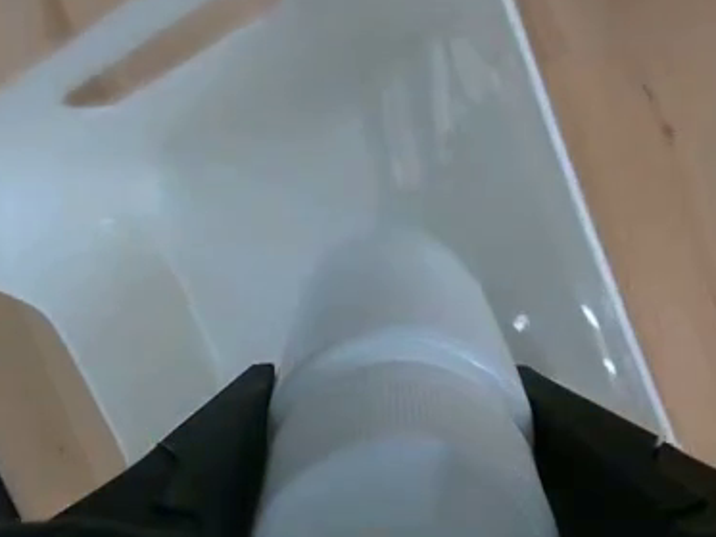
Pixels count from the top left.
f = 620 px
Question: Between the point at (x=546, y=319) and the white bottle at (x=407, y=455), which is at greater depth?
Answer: point at (x=546, y=319)

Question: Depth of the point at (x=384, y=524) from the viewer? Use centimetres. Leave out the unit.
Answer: 7.3

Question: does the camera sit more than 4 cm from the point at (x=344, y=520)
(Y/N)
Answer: Y

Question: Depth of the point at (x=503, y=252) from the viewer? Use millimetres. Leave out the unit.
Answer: 185

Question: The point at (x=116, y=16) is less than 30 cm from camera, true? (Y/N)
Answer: Y

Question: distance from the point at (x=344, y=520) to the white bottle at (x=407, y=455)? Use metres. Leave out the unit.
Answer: 0.012

